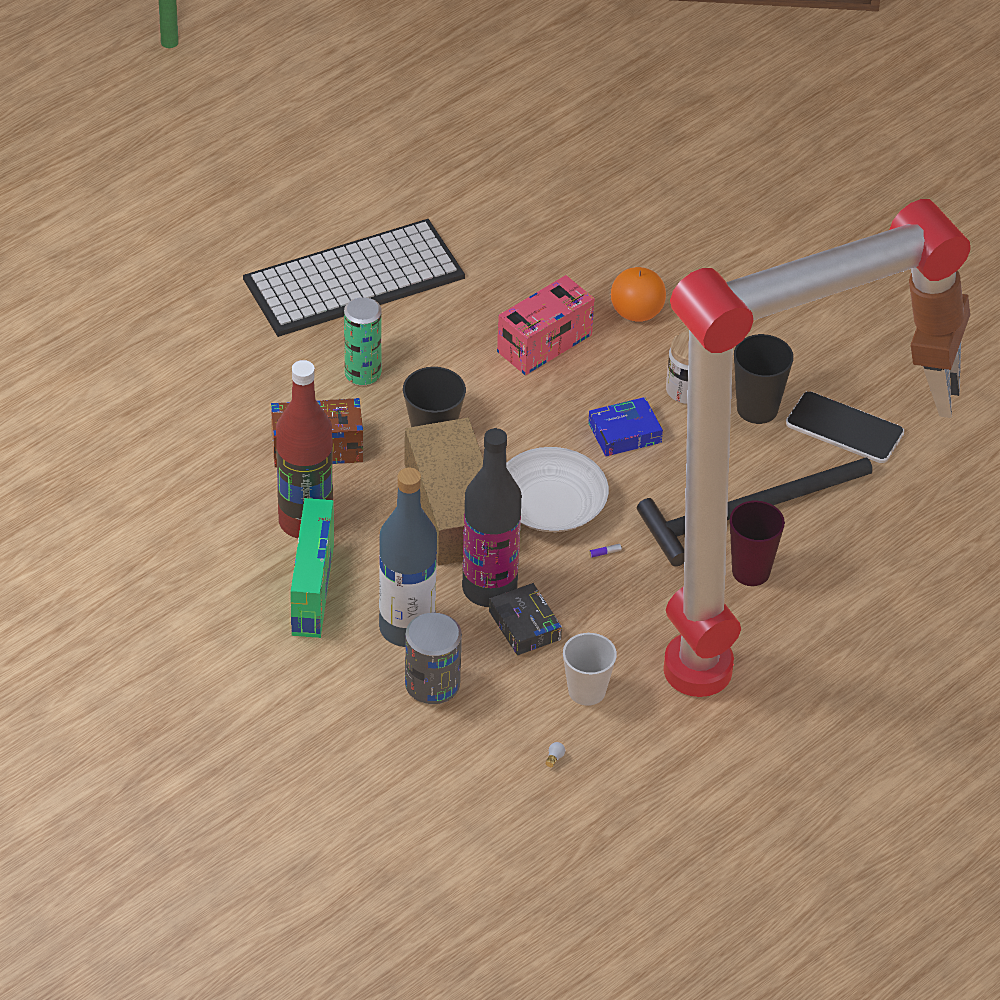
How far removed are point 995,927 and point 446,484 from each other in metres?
0.98

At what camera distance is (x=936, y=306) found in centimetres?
458.2

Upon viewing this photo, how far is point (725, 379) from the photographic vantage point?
4432 mm

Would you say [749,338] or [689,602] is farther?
[749,338]

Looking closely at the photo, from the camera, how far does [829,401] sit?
5.24m

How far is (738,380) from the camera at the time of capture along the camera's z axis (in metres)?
5.16

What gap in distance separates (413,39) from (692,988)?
1.83 metres

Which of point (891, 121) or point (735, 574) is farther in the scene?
point (891, 121)

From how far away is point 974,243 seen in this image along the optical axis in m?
5.48

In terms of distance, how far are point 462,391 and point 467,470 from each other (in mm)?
155

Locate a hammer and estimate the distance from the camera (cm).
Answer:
[770,495], 508.9 cm

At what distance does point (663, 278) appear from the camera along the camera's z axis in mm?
5408

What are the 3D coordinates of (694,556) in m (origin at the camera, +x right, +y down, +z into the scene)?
(0.250, 0.073, 4.687)

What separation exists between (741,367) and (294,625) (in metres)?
0.75

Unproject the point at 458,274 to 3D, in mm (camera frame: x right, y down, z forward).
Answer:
(-61, -333, 5382)

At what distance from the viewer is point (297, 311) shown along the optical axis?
5.32 meters

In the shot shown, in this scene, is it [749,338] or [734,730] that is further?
[749,338]

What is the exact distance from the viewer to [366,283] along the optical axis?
535.9cm
